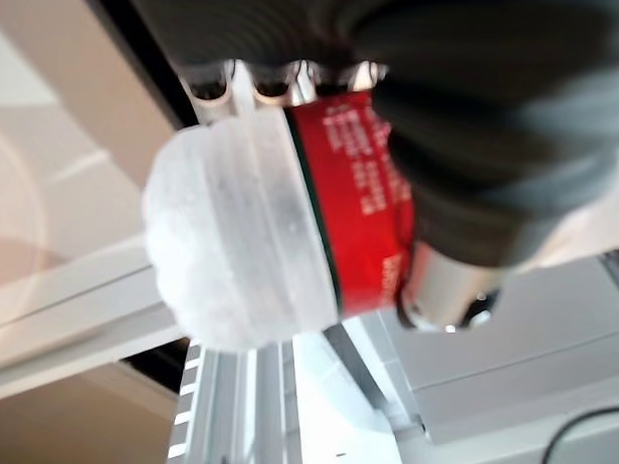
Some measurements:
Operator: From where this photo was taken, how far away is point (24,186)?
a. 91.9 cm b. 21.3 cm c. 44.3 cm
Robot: b. 21.3 cm
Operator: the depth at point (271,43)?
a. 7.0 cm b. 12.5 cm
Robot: a. 7.0 cm
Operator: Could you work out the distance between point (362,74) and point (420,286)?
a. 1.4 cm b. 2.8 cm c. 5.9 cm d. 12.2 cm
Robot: d. 12.2 cm
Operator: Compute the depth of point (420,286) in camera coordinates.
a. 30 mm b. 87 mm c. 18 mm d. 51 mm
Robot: b. 87 mm
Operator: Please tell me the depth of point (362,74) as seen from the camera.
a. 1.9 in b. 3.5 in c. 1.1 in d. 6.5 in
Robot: d. 6.5 in
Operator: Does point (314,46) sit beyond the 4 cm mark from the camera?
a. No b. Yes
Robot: b. Yes
